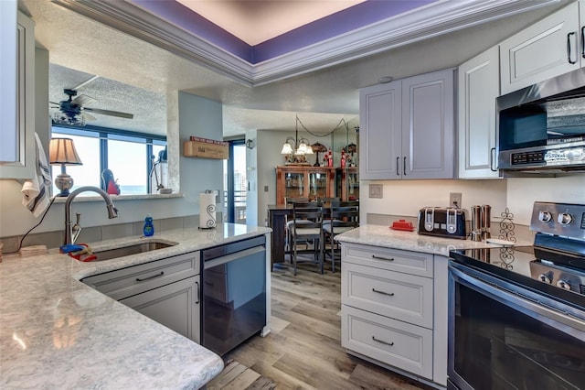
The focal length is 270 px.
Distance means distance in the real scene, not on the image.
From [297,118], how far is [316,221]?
1808 millimetres

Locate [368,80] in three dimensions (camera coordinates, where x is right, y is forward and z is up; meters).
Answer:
(0.63, 2.23, 0.95)

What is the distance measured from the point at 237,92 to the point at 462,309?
2.42 m

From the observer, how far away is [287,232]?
445 centimetres

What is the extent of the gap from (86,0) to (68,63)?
2.97 feet

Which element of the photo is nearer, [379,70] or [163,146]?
[379,70]

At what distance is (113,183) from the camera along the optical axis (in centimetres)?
238

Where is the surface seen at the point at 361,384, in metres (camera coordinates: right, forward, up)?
(0.44, 1.72, -1.21)

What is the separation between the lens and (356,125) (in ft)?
17.4

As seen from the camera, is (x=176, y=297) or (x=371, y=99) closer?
(x=176, y=297)

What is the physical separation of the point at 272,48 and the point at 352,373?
2501 mm

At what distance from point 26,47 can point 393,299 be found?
2.43m

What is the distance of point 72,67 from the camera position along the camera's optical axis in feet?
6.64

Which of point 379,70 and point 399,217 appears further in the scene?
point 399,217

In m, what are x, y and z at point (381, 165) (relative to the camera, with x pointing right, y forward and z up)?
(0.76, 2.31, 0.25)

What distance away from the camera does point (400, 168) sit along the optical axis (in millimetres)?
2205

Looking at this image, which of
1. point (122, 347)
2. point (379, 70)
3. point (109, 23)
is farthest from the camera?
point (379, 70)

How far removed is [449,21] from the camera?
147 centimetres

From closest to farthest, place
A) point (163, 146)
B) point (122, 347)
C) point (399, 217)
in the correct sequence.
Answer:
1. point (122, 347)
2. point (399, 217)
3. point (163, 146)

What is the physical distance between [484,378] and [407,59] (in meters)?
1.91

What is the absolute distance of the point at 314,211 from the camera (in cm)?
377

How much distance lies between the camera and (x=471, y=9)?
4.61 feet

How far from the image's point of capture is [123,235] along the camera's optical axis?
204 cm
